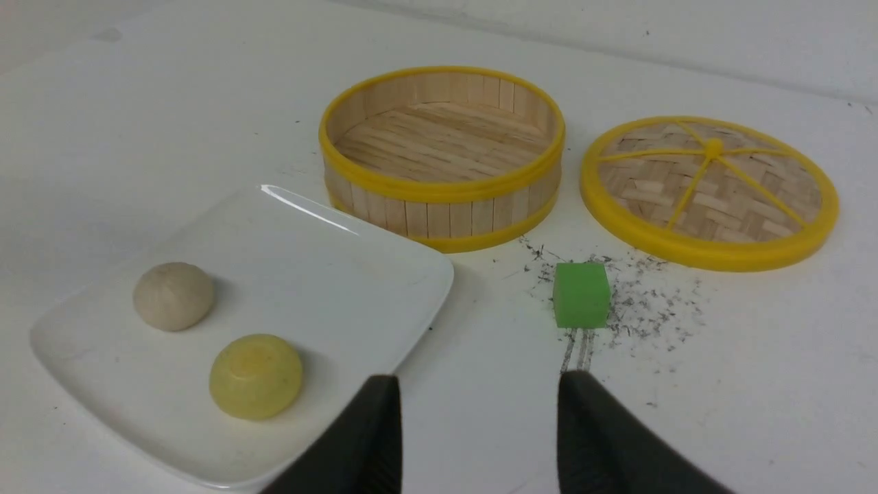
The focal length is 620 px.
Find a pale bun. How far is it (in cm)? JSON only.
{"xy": [173, 296], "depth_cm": 40.0}
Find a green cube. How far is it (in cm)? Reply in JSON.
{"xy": [580, 293], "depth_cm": 39.7}
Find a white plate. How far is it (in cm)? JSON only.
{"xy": [309, 274], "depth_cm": 45.4}
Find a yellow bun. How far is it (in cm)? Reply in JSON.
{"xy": [256, 377], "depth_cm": 34.6}
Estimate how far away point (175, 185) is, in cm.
55.0
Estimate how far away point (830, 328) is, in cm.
40.4
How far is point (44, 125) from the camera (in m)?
0.639
